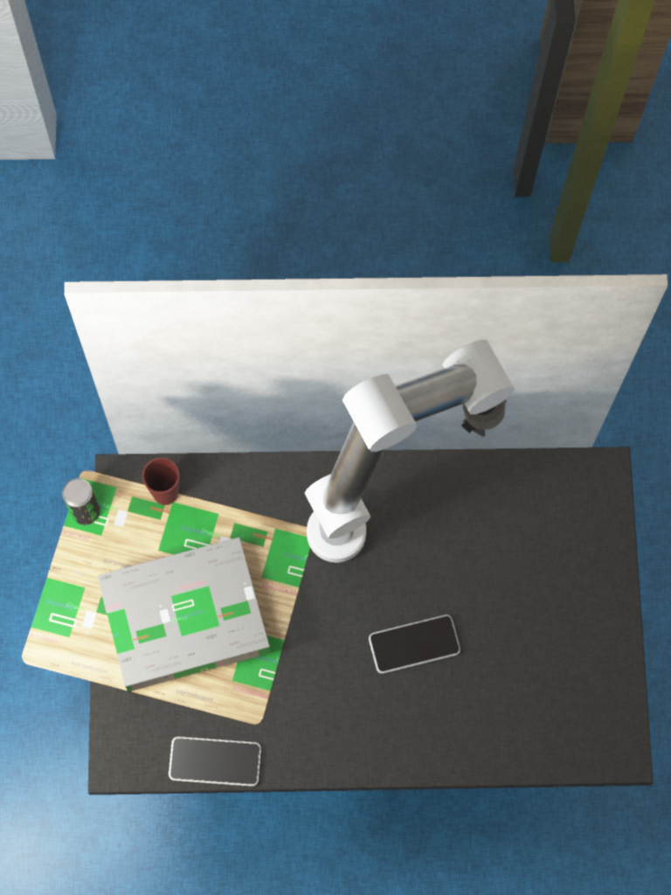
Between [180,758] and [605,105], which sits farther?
[605,105]

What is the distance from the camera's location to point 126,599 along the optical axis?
3.316m

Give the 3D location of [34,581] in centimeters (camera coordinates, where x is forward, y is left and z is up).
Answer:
(405.8, 65.8, -29.3)

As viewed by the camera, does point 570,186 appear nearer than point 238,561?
No

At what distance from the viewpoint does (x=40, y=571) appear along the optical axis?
13.339ft

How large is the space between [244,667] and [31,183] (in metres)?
1.531

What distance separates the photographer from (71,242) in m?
4.302

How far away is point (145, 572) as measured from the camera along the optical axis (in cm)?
333.1

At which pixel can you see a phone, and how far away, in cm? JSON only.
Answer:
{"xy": [414, 644], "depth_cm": 334.7}

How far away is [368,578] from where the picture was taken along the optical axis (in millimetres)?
3392

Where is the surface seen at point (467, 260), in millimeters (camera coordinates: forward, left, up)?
(4299, -306, 434)

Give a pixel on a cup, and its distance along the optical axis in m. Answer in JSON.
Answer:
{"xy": [162, 480], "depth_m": 3.427}

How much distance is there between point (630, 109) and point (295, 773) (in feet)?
5.930

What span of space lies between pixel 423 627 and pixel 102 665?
581 mm

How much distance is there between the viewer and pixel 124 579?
10.914 ft

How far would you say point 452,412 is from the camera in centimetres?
376.3

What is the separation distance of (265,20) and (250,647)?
5.993 feet

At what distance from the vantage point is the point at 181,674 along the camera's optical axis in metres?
3.304

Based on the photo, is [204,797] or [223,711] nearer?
[223,711]
